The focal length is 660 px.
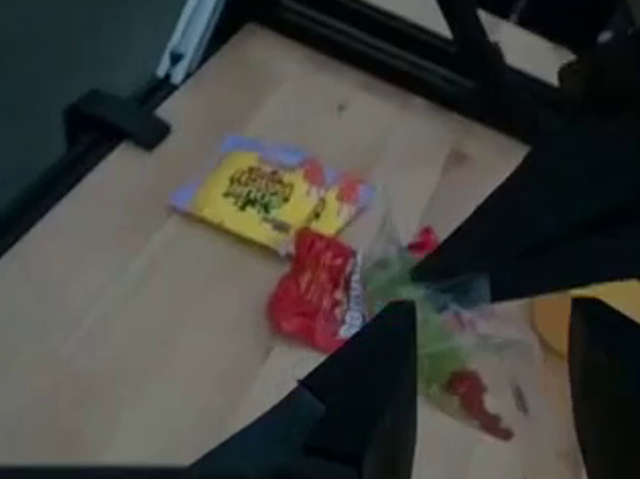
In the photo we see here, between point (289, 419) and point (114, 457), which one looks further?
point (114, 457)

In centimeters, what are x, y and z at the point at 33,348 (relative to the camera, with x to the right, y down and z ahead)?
(-13.8, 5.3, 34.6)

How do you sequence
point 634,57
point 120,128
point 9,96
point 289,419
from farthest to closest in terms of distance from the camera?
point 9,96 → point 120,128 → point 634,57 → point 289,419

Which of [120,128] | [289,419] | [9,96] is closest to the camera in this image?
[289,419]

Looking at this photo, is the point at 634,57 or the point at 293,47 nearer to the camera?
the point at 634,57

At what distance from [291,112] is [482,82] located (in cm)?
15.7

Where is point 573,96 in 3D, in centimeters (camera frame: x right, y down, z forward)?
(6.9, -3.9, 17.1)

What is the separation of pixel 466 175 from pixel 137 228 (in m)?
0.237

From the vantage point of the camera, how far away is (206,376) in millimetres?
353

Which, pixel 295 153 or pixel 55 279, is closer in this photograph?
pixel 55 279

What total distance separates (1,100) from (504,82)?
4.325ft

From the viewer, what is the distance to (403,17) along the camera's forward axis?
0.577 metres

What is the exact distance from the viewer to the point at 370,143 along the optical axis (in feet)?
1.621

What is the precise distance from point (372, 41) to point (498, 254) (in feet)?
1.456

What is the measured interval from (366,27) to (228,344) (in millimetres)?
321

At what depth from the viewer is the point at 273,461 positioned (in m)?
0.061

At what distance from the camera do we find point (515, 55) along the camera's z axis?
60.8 cm

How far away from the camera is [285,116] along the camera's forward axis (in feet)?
1.614

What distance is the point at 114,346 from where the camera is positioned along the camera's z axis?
354mm

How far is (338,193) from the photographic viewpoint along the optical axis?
442 millimetres

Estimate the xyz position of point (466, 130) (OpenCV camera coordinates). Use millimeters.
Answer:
(120, -89, 527)

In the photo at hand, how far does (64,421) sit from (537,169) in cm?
26.3

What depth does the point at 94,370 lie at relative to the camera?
0.345 m
